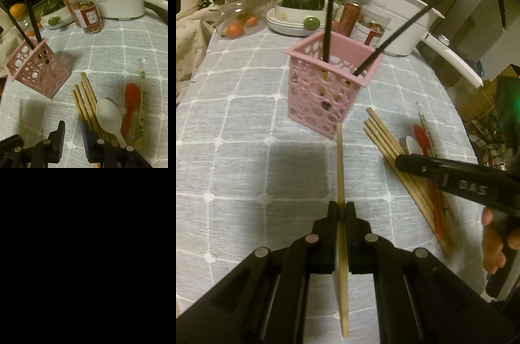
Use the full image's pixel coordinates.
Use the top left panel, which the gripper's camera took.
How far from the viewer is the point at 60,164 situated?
0.121 metres

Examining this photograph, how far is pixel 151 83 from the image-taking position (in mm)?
141

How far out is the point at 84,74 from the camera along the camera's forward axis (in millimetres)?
189

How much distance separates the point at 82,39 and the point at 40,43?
0.148 metres

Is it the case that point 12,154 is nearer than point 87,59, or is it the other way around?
point 12,154

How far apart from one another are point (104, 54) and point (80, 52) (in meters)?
0.058

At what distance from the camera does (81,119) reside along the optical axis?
0.151 meters

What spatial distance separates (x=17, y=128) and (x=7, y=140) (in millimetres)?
102

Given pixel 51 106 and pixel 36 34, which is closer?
pixel 36 34

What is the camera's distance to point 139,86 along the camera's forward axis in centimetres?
14.8

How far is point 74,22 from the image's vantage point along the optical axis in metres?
0.297

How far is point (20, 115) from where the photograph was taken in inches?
7.72

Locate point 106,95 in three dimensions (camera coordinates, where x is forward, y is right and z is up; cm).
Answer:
(15.9, 3.8, -1.8)

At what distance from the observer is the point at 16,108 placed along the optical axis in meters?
0.210

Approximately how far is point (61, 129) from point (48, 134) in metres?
0.089

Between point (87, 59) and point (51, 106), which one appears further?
point (87, 59)

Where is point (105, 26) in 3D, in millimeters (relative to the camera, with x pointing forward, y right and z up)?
(240, 66, 169)
